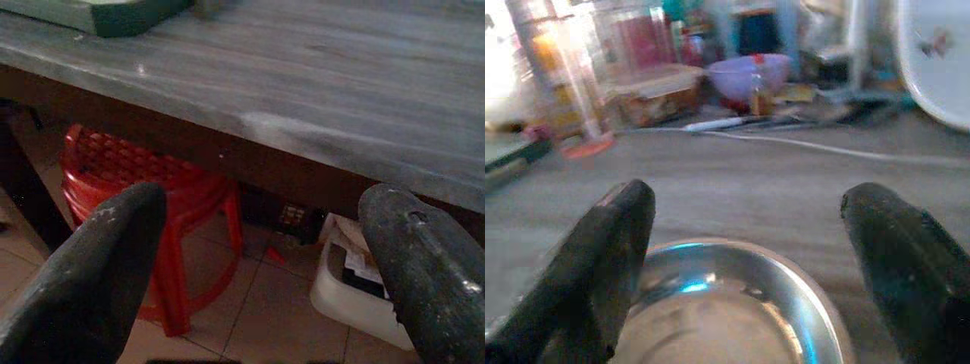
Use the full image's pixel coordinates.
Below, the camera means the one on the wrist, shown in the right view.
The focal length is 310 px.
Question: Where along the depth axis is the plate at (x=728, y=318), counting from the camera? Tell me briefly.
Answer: Its depth is about 6.3 inches.

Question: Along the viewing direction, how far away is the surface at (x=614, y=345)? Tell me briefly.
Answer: The surface at (x=614, y=345) sits about 2.8 inches away.

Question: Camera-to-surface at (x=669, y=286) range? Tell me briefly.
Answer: Maybe 7.0 inches.

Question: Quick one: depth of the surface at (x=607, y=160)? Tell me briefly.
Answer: 14.9 inches or so.

